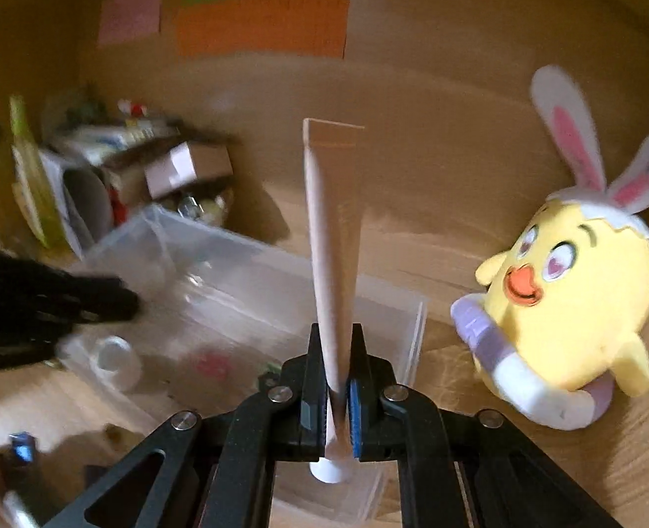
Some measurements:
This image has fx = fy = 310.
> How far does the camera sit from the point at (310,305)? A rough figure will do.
~25 cm
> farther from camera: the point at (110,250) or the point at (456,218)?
the point at (456,218)
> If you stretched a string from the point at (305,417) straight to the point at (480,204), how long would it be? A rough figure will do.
~27 cm
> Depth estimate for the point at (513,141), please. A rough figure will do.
~22 cm
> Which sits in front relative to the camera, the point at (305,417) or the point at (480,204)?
the point at (305,417)
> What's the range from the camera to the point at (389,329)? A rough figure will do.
~23 cm
